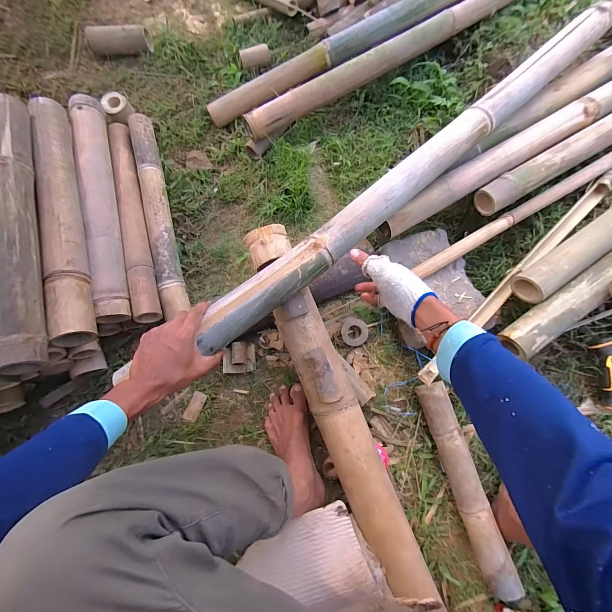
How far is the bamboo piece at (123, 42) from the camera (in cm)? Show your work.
Edges: (86, 41), (151, 39)
Physical size ≈ 20.7 cm
Apparent size = sqrt((151 - 86)^2 + (41 - 39)^2) = 65 px
Focal length ≈ 300 px
Depth = focal length * physical size / apparent size = 300 * 20.7 / 65 = 95.5 cm
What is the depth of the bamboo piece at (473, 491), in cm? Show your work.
Edges: (426, 385), (511, 602)
Physical size ≈ 45.8 cm
Apparent size = sqrt((511 - 426)^2 + (602 - 385)^2) = 233 px
Depth = focal length * physical size / apparent size = 300 * 45.8 / 233 = 59.0 cm
